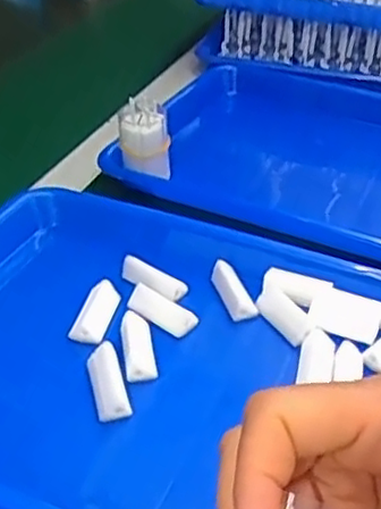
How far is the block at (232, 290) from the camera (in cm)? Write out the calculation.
Edge pixels: (216, 260), (250, 318)
Physical span: about 4.5 cm
Span in the image = sqrt((250 - 216)^2 + (318 - 260)^2) = 67 px
Focal length: about 710 px
Depth = focal length * physical span / span in the image = 710 * 4.5 / 67 = 47.7 cm
